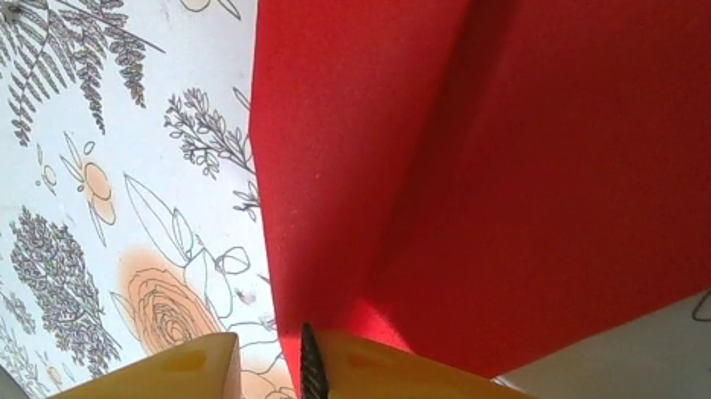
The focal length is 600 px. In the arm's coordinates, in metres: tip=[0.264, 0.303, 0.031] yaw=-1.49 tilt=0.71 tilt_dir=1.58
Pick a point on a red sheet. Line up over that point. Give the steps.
Red sheet: at (501, 86)
Spot straight below the gripper: (336, 303)
Gap right in the picture ≈ 0.024 m
Gap up in the picture ≈ 0.044 m
Picture right, in the arm's axes = (cos(yaw), sin(yaw)) = (cos(-1.49), sin(-1.49)) = (0.081, -0.997)
Picture up, in the arm's axes = (-sin(yaw), cos(yaw)) = (0.997, 0.081)
Move = gap right · picture right + gap up · picture up = 0.024 · (0.081, -0.997) + 0.044 · (0.997, 0.081) = (0.046, -0.020) m
Target = tip + move = (0.264, 0.303) + (0.046, -0.020) = (0.310, 0.283) m
Distance to move = √(0.046² + (-0.020)²) = 0.050 m
Lined up before the move (within 0.02 m)? 0.050 ≥ 0.02, so no
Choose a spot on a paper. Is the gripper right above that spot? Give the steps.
Paper: at (35, 130)
Spot straight below the gripper: (336, 303)
Gap right in the picture ≈ -0.102 m
Gap up in the picture ≈ 0.006 m
Picture right, in the arm's axes = (cos(yaw), sin(yaw)) = (cos(-1.49), sin(-1.49)) = (0.081, -0.997)
Picture up, in the arm's axes = (-sin(yaw), cos(yaw)) = (0.997, 0.081)
Move = gap right · picture right + gap up · picture up = -0.102 · (0.081, -0.997) + 0.006 · (0.997, 0.081) = (-0.002, 0.102) m
Target = tip + move = (0.264, 0.303) + (-0.002, 0.102) = (0.262, 0.405) m
Distance to move = √((-0.002)² + 0.102²) = 0.102 m
Lined up (within 0.02 m)? 0.102 ≥ 0.02, so no
